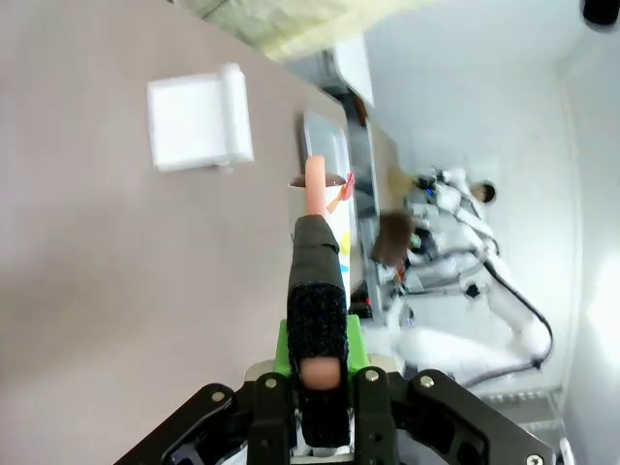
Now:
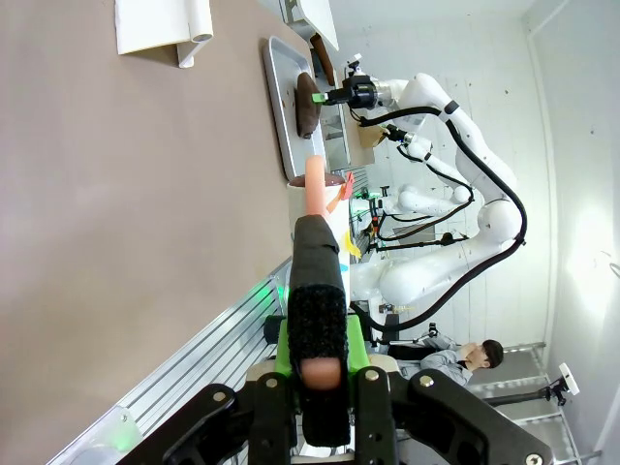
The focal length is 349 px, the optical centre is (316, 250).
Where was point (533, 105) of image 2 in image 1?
[562, 150]
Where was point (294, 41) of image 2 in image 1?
[329, 108]
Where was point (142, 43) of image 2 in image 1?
[179, 157]
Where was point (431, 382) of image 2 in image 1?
on the gripper
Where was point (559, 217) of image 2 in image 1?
[583, 265]
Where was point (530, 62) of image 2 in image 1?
[560, 106]
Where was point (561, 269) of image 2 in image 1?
[583, 317]
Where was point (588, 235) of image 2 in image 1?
[611, 285]
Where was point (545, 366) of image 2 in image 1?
[561, 411]
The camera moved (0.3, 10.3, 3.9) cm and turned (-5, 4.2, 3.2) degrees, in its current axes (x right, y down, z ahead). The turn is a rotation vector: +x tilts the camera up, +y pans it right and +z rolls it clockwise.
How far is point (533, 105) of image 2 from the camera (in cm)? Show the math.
Same point in image 1: (562, 150)
Lens distortion: too large to triangulate
Depth by eye ≈ 338.1 cm
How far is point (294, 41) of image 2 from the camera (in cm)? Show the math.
Same point in image 1: (329, 108)
Lens distortion: too large to triangulate
Depth by eye ≈ 91.6 cm
